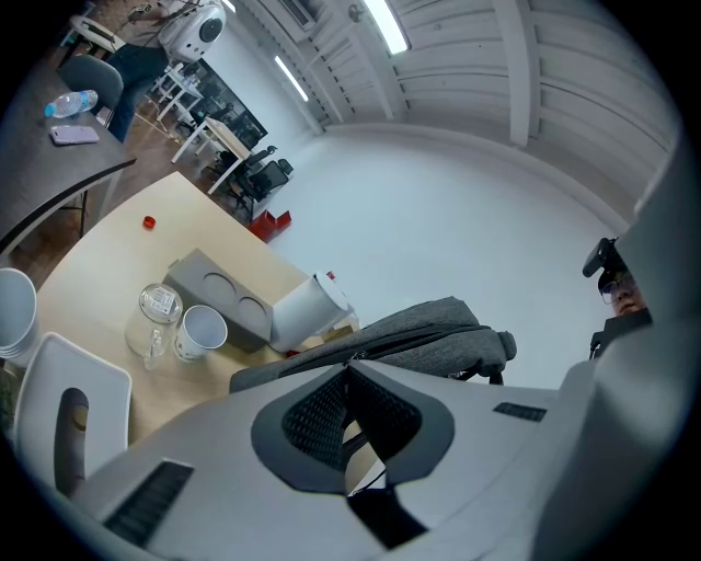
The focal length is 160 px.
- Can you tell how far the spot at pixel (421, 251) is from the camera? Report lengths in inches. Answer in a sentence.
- The spot at pixel (421, 251) has a depth from the camera of 35.9 in.
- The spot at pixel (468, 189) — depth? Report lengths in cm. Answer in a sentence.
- From the lens, the spot at pixel (468, 189) is about 93.9 cm away.
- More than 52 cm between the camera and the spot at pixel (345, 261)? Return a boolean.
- True
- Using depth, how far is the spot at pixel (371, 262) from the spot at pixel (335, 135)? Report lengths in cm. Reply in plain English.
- Straight-line distance, the spot at pixel (371, 262) to the spot at pixel (335, 135): 328.5 cm.
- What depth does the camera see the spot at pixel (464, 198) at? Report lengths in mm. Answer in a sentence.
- The camera sees the spot at pixel (464, 198) at a depth of 920 mm.
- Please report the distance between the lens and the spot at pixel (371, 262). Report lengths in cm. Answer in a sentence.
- Relative to the camera, the spot at pixel (371, 262) sits at a depth of 103.2 cm.
